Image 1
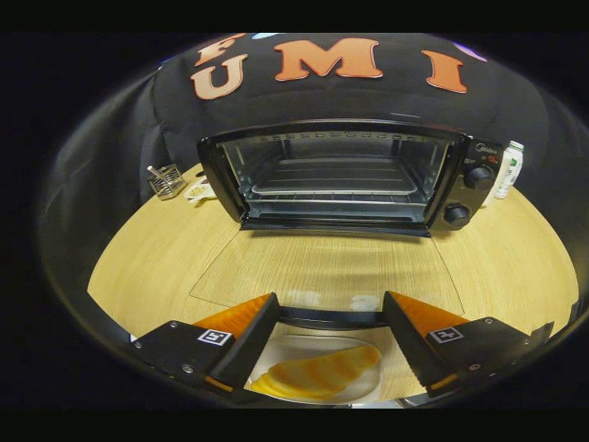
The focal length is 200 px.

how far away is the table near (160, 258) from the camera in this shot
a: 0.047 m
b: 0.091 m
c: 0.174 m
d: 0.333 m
d
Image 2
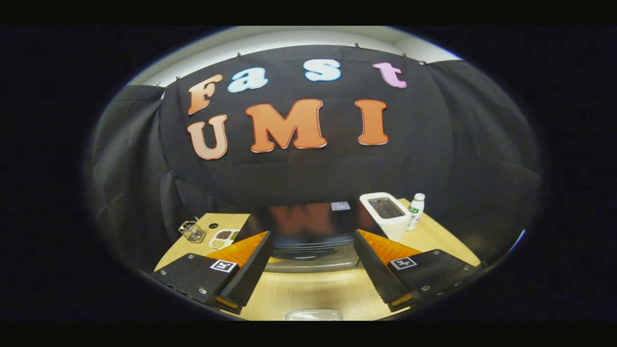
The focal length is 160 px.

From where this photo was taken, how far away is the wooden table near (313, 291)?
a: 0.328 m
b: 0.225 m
a
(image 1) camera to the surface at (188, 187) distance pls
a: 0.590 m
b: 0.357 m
a
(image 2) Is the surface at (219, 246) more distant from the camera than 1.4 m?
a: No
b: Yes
a
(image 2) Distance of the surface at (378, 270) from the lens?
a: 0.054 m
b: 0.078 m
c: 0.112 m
b
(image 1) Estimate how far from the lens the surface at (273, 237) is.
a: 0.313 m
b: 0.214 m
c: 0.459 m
a
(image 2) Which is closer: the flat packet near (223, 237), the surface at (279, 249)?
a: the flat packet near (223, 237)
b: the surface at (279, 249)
b
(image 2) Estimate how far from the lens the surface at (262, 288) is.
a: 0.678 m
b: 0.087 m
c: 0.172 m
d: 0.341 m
d
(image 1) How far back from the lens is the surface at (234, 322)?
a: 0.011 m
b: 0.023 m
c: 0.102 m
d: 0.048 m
c
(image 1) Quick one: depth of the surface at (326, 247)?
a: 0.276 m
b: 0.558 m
a
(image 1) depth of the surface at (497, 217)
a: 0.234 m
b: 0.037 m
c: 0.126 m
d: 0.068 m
a
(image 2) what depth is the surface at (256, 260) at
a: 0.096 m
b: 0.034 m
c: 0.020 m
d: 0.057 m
a
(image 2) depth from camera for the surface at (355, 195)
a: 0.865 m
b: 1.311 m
a
